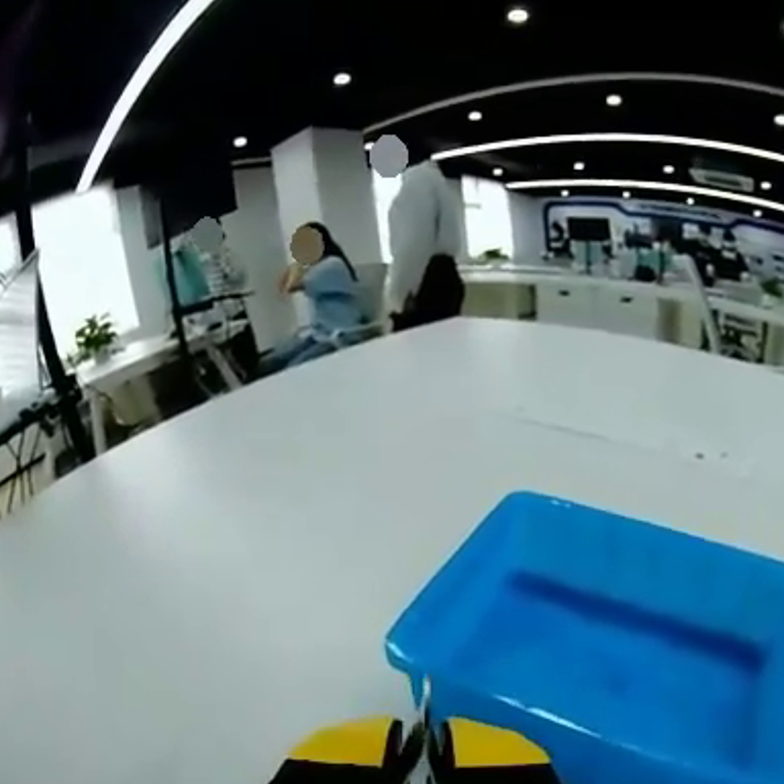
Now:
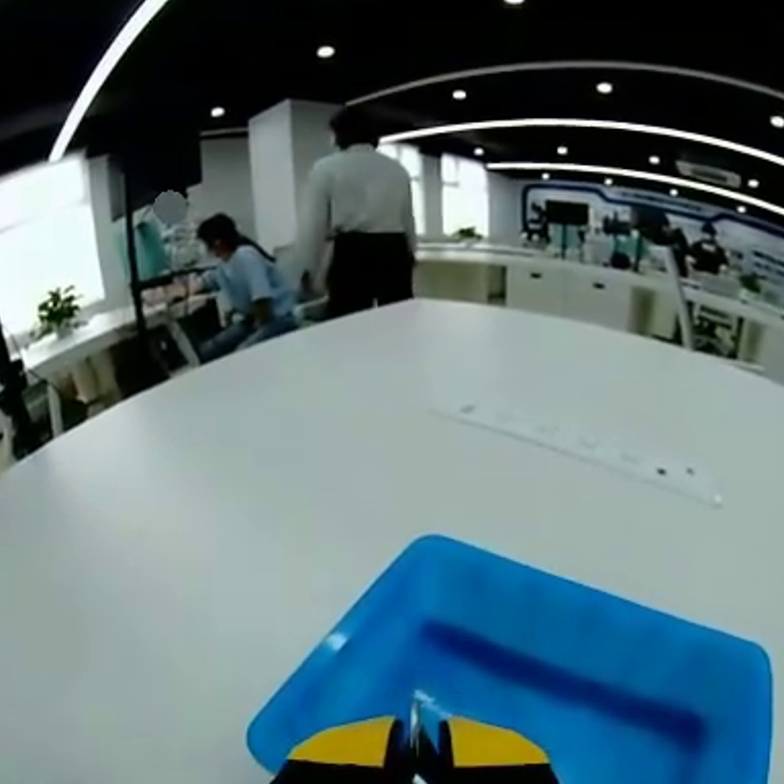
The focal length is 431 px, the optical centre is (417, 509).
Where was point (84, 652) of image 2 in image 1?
[173, 624]
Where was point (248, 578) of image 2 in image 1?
[339, 552]
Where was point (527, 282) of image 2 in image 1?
[557, 300]
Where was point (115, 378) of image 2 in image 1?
[155, 403]
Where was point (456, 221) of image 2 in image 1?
[481, 243]
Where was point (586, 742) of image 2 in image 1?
[663, 670]
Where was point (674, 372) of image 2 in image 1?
[705, 374]
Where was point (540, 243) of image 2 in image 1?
[564, 261]
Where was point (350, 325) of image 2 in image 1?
[397, 342]
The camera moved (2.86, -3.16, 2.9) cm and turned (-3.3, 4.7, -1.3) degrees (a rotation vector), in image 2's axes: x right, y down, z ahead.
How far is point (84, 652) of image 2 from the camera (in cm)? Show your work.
Match in image 1: (173, 624)
Lens distortion: too large to triangulate
Depth ~ 19.2 cm
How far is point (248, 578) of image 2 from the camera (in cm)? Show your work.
Match in image 1: (339, 552)
Lens distortion: too large to triangulate
Depth ~ 24.7 cm
